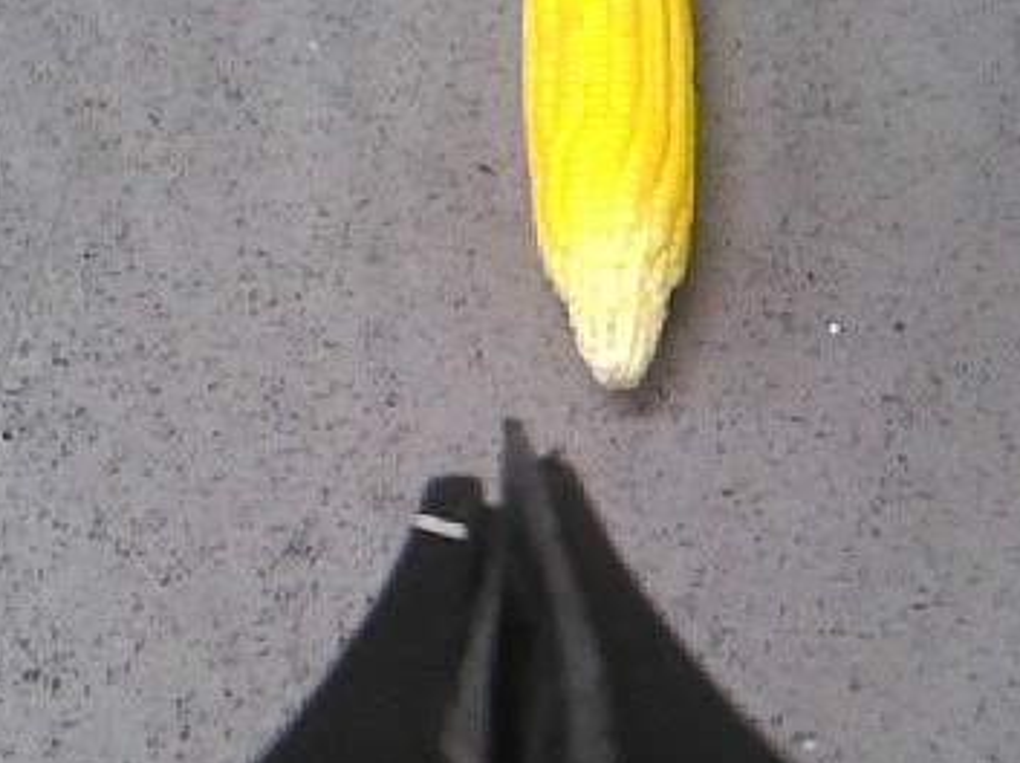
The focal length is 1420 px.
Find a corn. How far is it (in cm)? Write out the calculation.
Position in the image: (611, 62)
Endpoints: (530, 139), (695, 135)
Size in pixels = sqrt((695 - 530)^2 + (139 - 135)^2) = 165 px
True size: about 4.4 cm
Depth = focal length * true size / size in pixels = 1420 * 4.4 / 165 = 37.9 cm
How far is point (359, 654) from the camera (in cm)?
8.5
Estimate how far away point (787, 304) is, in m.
0.387
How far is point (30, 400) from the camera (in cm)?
36.8
